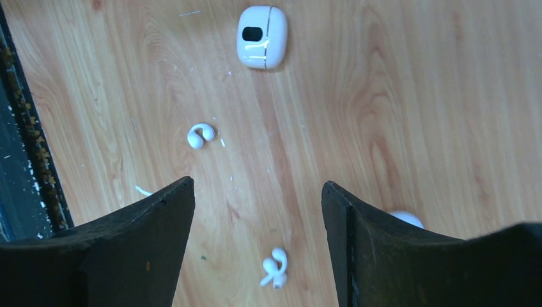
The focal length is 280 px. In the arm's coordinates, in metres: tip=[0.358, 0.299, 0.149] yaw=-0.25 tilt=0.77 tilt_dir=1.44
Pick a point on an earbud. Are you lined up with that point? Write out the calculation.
Earbud: at (275, 269)
Where the gripper would land if it went straight down: (278, 155)
Error right in the image ≈ -0.003 m
Error up in the image ≈ -0.116 m
Image right, in the arm's axes = (cos(yaw), sin(yaw)) = (cos(-0.25), sin(-0.25)) = (0.969, -0.247)
Image up, in the arm's axes = (-sin(yaw), cos(yaw)) = (0.247, 0.969)
Move = error right · image right + error up · image up = -0.003 · (0.969, -0.247) + (-0.116) · (0.247, 0.969) = (-0.032, -0.112) m
Target = tip + move = (0.358, 0.299) + (-0.032, -0.112) = (0.326, 0.187) m
Distance to move = √((-0.032)² + (-0.112)²) = 0.116 m
Lined up (within 0.02 m)? 0.116 ≥ 0.02, so no
